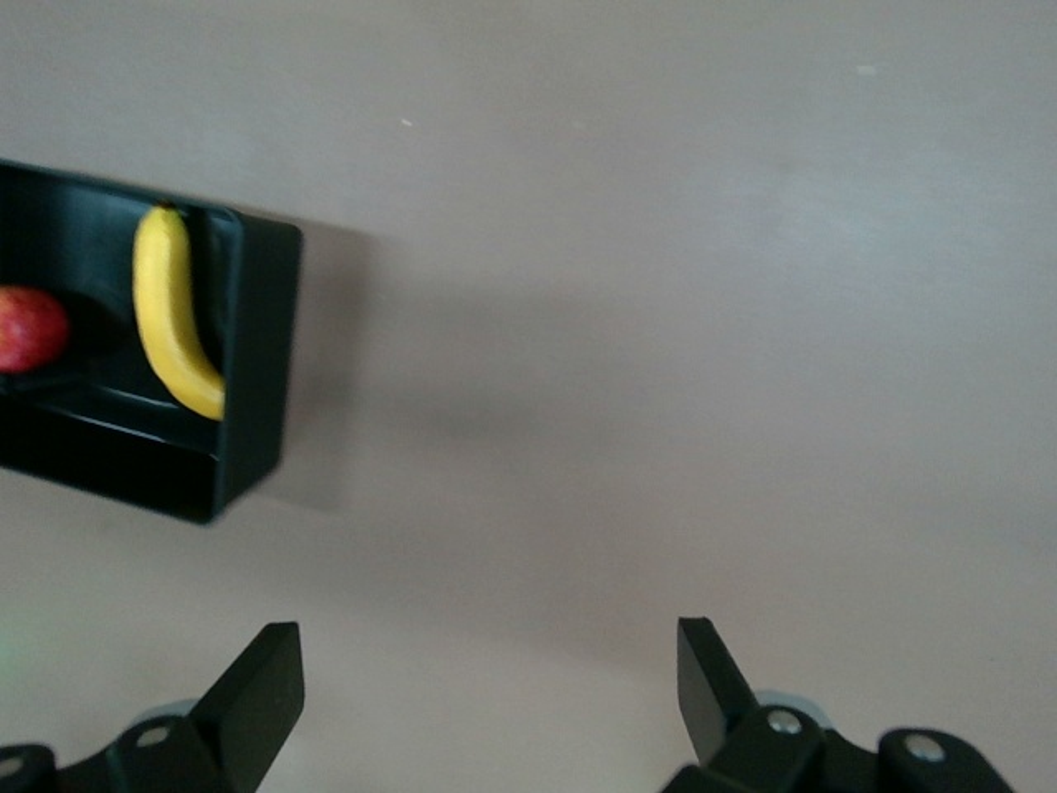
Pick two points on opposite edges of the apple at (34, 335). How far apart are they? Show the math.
True size: about 7.1 cm
Opposite edges: (34, 288), (34, 369)
Apparent size = 369 - 288 = 81 px
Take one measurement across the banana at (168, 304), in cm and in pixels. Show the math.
True size: about 16.6 cm
Opposite edges: (146, 215), (195, 412)
Apparent size = sqrt((195 - 146)^2 + (412 - 215)^2) = 203 px
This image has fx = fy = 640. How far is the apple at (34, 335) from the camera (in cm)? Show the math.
Distance from the camera = focal length * true size / apparent size = 640 * 7.1 / 81 = 56.1 cm
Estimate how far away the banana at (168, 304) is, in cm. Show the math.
Distance from the camera = focal length * true size / apparent size = 640 * 16.6 / 203 = 52.3 cm
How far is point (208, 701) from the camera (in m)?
0.116
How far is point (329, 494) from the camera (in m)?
0.581
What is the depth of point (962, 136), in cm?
42.8
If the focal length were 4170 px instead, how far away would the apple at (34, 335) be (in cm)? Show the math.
Distance from the camera = focal length * true size / apparent size = 4170 * 7.1 / 81 = 365.5 cm
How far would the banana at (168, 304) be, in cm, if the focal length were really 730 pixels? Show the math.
Distance from the camera = focal length * true size / apparent size = 730 * 16.6 / 203 = 59.7 cm
